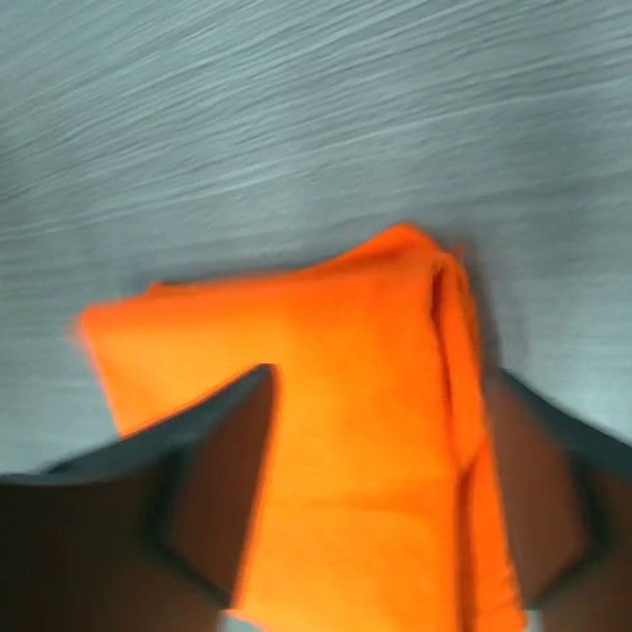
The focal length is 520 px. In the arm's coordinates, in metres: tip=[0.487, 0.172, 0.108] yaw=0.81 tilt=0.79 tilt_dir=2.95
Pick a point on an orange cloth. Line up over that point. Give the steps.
Orange cloth: pixel (379, 529)
Where the gripper would land: (442, 339)
Error right in the image ~ -0.028 m
Error up in the image ~ -0.093 m
Image right, in the arm's axes = (cos(yaw), sin(yaw)) = (cos(0.81), sin(0.81)) = (0.689, 0.724)
Image up, in the arm's axes = (-sin(yaw), cos(yaw)) = (-0.724, 0.689)
Move = error right * image right + error up * image up = -0.028 * (0.689, 0.724) + (-0.093) * (-0.724, 0.689) = (0.048, -0.084) m
New position = tip + move = (0.487, 0.172) + (0.048, -0.084) = (0.535, 0.088) m
Length of the move = sqrt(0.048**2 + (-0.084)**2) = 0.097 m
Lined up to begin with (within 0.02 m)? 0.097 >= 0.02, so no
